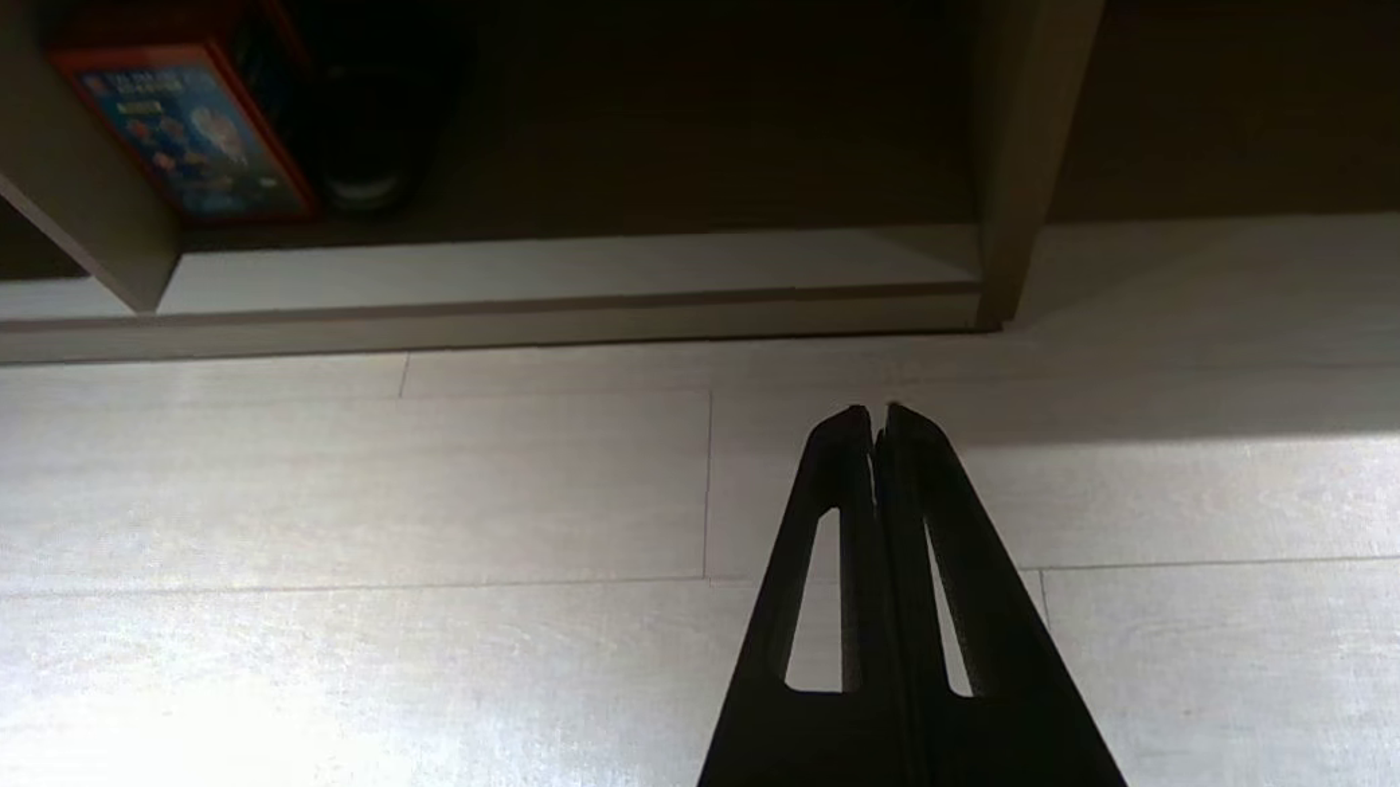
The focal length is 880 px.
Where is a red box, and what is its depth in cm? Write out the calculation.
Location: (183, 74)
Edges: (137, 161), (281, 42)
Apparent span = sqrt((281 - 137)^2 + (161 - 42)^2) = 187 px
Physical span ≈ 16.8 cm
Distance from the camera = focal length * physical span / apparent span = 880 * 16.8 / 187 = 79.1 cm
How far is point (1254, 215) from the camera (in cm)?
92.6
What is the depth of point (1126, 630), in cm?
72.3
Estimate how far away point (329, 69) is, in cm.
85.8
